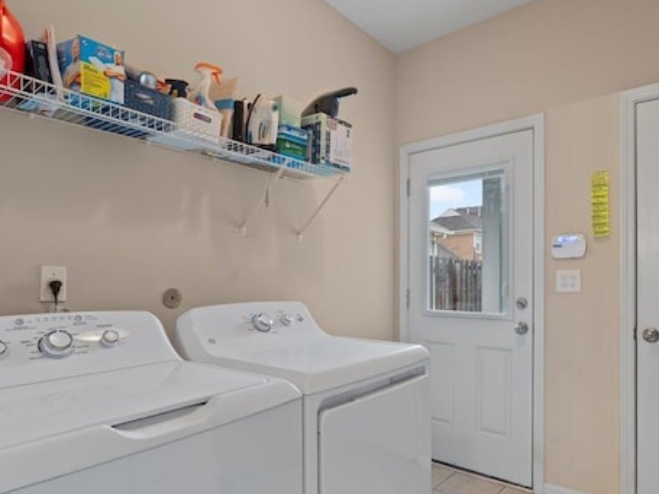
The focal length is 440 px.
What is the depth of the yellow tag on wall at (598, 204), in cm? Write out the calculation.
Edge pixels: (599, 170), (600, 238)
Real span ≈ 33.8 cm
Span in the image = √((600 - 599)² + (238 - 170)²) = 68 px
Distance from the camera = focal length × real span / span in the image = 440 × 33.8 / 68 = 218.7 cm
